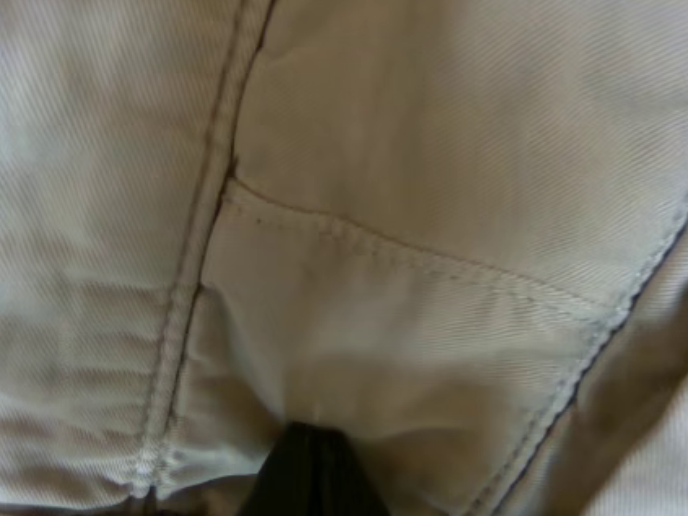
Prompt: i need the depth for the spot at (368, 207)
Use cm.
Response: The estimated depth of the spot at (368, 207) from the camera is 7.9 cm.

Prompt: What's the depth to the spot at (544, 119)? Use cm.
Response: The depth of the spot at (544, 119) is 7.3 cm.

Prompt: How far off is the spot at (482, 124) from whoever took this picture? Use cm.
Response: From the viewpoint of this photo, the spot at (482, 124) is 7.4 cm away.

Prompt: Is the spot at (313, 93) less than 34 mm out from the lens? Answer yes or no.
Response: no

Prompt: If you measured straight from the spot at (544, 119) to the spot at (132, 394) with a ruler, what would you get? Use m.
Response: From the spot at (544, 119) to the spot at (132, 394) it is 0.078 m.

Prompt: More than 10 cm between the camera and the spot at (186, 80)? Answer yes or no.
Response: no

